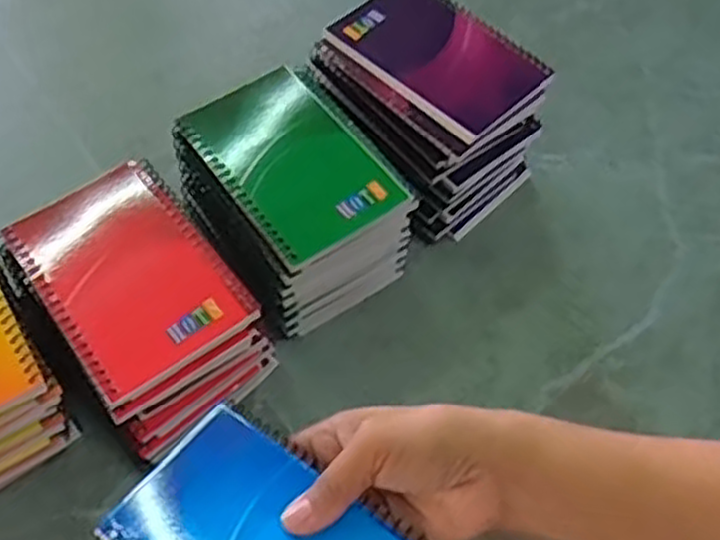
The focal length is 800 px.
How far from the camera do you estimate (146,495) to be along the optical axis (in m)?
0.375

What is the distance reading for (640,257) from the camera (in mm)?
539

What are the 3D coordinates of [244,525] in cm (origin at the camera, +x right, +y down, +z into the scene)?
(-5.2, 11.5, 35.9)

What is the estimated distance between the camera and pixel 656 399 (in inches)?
18.80

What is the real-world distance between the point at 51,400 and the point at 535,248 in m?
0.313

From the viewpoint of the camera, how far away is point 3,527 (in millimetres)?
429

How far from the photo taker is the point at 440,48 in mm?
511

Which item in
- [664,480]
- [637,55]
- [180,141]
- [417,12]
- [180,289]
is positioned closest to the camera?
[664,480]

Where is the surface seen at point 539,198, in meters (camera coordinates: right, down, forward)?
(0.125, -0.050, 0.555)

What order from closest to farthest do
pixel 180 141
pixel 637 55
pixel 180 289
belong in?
pixel 180 289 → pixel 180 141 → pixel 637 55

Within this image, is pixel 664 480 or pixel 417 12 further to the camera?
pixel 417 12

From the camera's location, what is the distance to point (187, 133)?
477 mm

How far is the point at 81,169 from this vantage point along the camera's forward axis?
1.875 feet

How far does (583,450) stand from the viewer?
0.352 meters

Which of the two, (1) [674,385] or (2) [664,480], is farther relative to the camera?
(1) [674,385]

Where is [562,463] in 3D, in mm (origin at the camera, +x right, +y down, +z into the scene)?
(89, 85, 349)

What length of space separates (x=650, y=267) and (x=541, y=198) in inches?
3.39

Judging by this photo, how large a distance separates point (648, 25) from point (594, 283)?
258 mm

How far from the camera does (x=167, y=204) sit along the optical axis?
46.2 centimetres

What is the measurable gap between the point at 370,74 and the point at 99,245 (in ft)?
0.649

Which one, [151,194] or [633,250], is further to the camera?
[633,250]

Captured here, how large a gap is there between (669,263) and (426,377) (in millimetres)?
189

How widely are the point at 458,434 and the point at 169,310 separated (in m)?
0.168
